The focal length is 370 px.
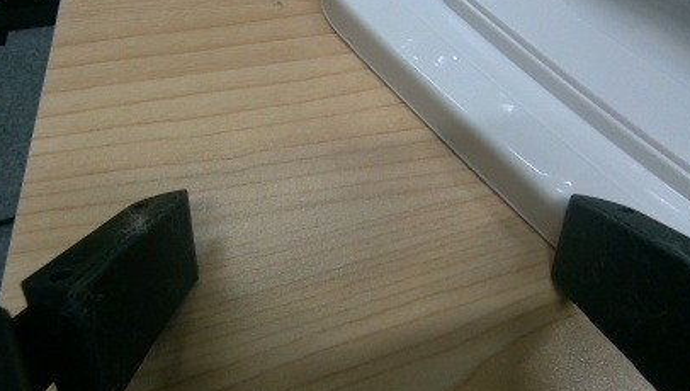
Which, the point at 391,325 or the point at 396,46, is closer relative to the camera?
the point at 391,325

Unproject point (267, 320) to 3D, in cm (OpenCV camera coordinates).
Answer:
(-2.0, 3.2, 9.4)

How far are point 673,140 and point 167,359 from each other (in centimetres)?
15.8

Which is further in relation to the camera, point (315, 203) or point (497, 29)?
point (497, 29)

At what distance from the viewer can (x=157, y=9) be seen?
0.140 m

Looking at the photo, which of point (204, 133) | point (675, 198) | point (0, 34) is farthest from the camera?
point (0, 34)

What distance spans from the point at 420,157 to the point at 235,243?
61mm

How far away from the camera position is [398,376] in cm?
8.9

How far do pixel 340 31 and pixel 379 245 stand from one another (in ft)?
0.265

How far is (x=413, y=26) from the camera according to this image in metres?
0.124

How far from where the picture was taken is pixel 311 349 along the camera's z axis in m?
0.091

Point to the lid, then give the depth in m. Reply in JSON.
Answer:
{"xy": [507, 92], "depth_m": 0.113}

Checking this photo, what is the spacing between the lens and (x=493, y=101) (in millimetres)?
111

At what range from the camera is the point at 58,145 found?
114mm

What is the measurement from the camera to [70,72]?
0.126 m

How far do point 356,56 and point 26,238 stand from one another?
0.116 meters

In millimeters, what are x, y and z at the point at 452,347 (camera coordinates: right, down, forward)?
(27, 38, 92)

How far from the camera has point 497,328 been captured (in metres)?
0.094
